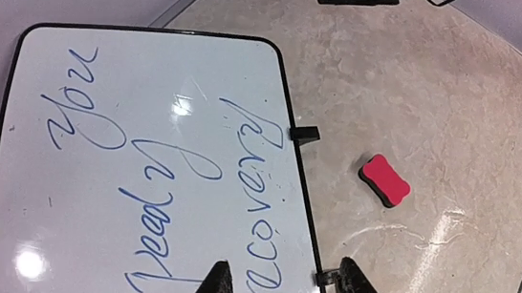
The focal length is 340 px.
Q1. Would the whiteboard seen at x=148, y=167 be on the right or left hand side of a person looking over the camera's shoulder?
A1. left

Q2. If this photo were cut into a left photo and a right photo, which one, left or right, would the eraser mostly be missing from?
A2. left

